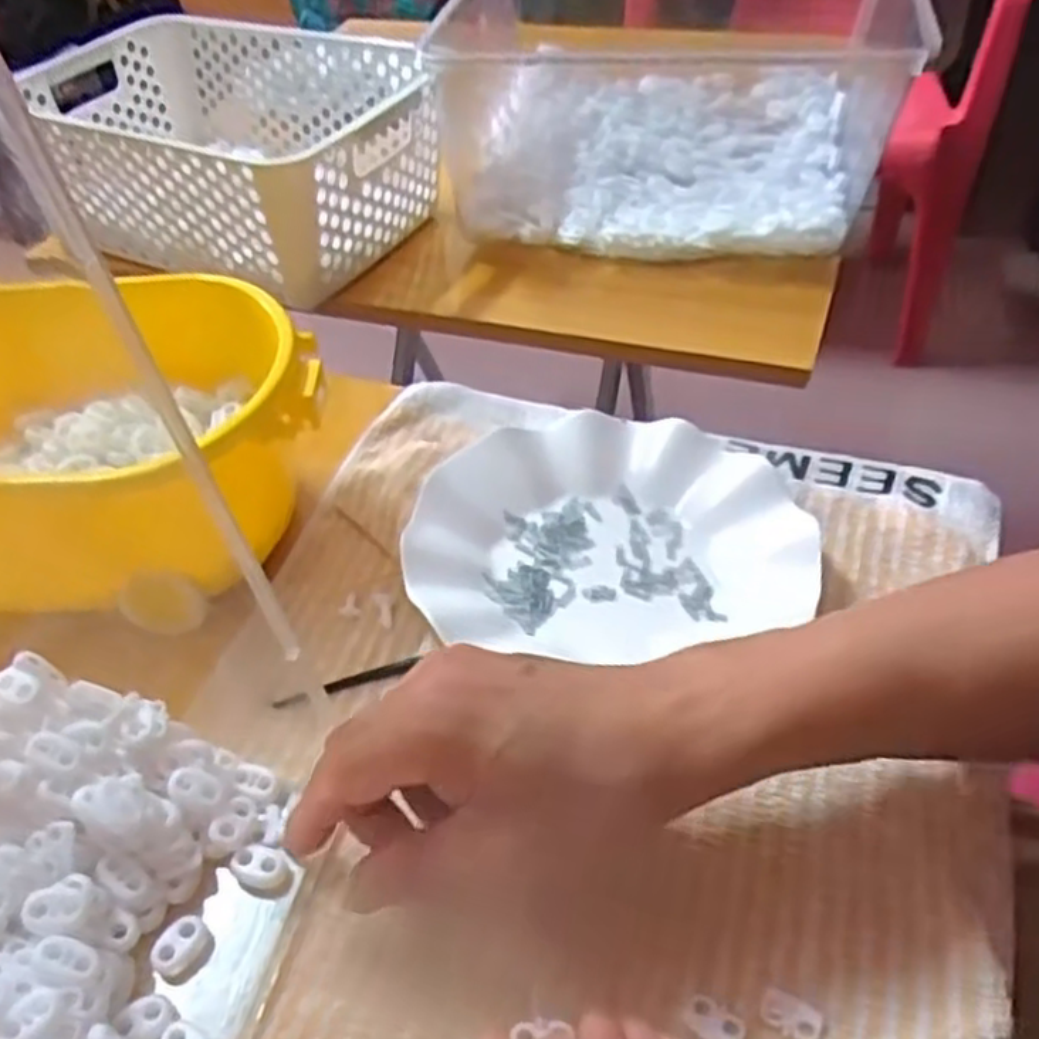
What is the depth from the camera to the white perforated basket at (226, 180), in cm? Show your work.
Edge pixels: (19, 89), (438, 147)
Real size parallel to the image plane ≈ 31.8 cm
Size in pixels = sqrt((438 - 19)^2 + (147 - 89)^2) = 423 px
Focal length ≈ 960 px
Distance = focal length * real size / size in pixels = 960 * 31.8 / 423 = 72.2 cm
